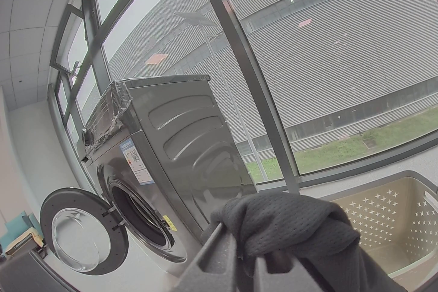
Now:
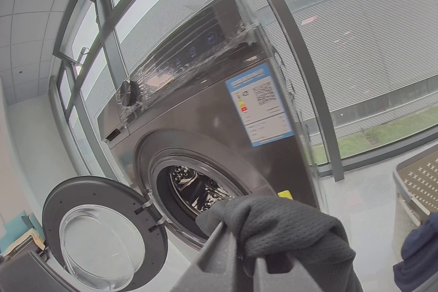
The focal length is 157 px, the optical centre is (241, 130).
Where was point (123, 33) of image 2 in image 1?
[111, 50]
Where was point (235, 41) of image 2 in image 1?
[114, 124]
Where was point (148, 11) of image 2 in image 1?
[129, 33]
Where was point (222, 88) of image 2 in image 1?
[119, 148]
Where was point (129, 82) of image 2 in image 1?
[84, 131]
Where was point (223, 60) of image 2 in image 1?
[115, 132]
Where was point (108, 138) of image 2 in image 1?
[83, 160]
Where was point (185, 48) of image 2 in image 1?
[101, 120]
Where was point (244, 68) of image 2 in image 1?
[124, 139]
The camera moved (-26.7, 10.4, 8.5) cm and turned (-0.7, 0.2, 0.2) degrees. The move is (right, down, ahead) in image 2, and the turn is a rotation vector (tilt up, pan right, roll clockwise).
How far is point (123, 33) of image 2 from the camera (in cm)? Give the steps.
In image 1: (111, 50)
Lens distortion: too large to triangulate
Estimated depth ≈ 121.1 cm
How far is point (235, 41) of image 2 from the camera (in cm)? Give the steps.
In image 1: (114, 124)
Lens distortion: too large to triangulate
Estimated depth ≈ 19.4 cm
